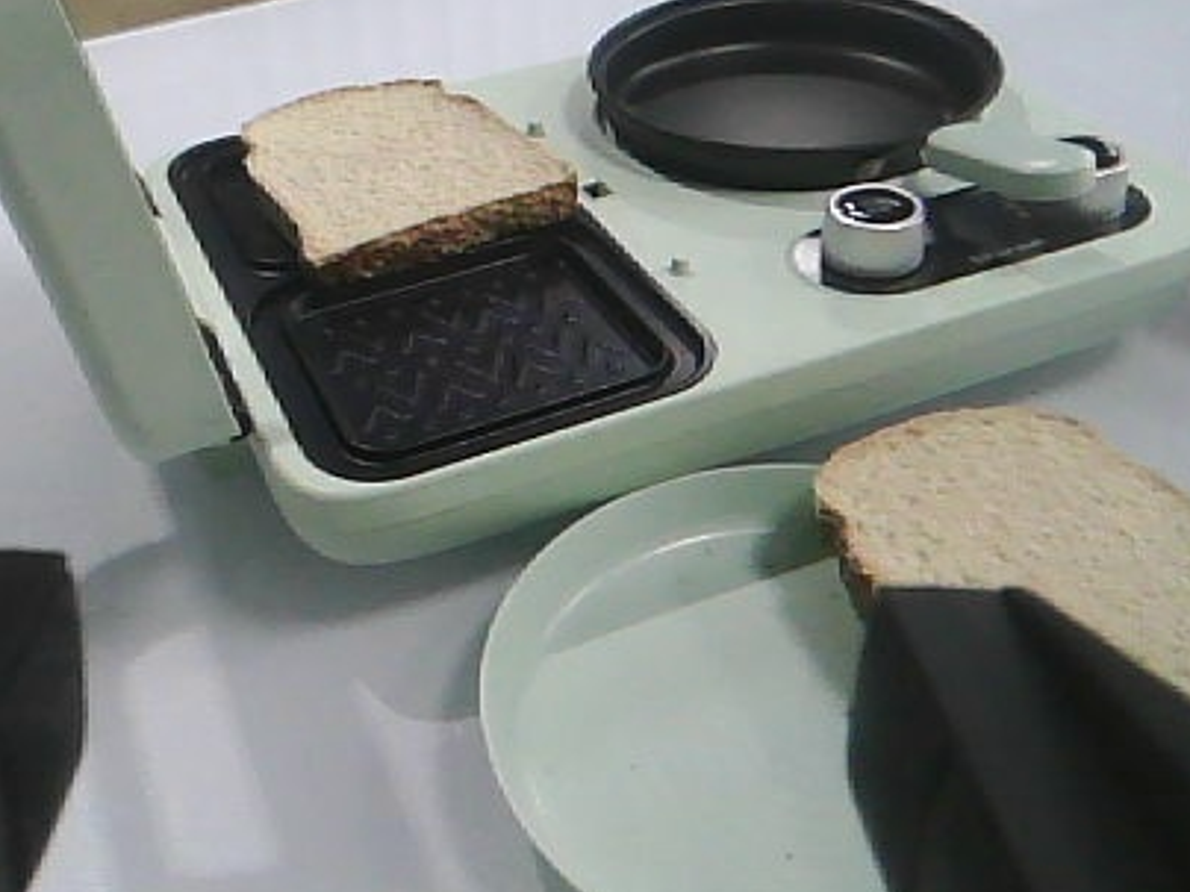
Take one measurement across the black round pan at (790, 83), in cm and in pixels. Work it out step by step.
True size: about 15.8 cm
Opposite edges: (596, 88), (997, 88)
Apparent size = 997 - 596 = 401 px
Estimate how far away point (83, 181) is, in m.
0.331
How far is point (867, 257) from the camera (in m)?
0.481
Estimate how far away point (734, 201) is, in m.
0.538
